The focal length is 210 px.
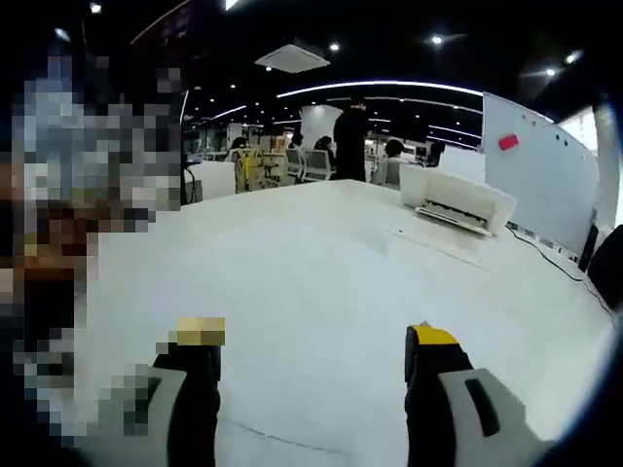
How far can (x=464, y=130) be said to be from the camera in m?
4.145

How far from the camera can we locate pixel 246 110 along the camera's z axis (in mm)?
4547

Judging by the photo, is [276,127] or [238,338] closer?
[238,338]

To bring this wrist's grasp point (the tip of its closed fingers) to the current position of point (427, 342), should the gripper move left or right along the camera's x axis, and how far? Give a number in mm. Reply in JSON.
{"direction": "right", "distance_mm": 45}

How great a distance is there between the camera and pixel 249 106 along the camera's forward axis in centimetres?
453.2

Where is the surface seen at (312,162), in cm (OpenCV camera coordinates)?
(1.2, -114.6, 306.5)

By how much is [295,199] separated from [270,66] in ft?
11.331

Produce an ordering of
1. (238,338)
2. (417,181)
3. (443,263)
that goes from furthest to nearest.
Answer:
(417,181) → (443,263) → (238,338)

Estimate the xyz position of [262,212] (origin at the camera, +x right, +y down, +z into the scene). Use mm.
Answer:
(-121, -58, 486)

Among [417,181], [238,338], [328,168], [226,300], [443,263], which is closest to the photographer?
[238,338]

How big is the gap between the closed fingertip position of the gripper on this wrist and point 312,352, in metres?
0.055

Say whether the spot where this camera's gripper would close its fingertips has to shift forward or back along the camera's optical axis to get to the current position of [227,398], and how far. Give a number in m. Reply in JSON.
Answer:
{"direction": "back", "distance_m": 0.022}

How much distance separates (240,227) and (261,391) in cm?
32.8

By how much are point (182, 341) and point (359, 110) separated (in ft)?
7.887

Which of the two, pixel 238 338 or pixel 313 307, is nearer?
pixel 238 338

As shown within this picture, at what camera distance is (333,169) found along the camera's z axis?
2.978 m

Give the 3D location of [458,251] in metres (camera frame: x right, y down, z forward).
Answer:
(0.308, 0.032, 0.353)

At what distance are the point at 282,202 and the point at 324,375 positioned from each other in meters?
0.491

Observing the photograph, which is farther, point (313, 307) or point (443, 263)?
point (443, 263)

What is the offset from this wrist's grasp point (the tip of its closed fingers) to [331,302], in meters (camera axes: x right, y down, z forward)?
(0.010, 0.018, 0.092)

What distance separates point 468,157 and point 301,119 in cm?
551.7

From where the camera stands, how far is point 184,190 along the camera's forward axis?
2.426ft

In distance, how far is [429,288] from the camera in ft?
0.801

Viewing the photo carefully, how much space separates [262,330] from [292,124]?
594.4 cm

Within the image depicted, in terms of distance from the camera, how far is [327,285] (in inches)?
9.77

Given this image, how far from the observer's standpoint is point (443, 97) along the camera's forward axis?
3.211 m

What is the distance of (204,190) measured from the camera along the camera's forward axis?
1785 mm
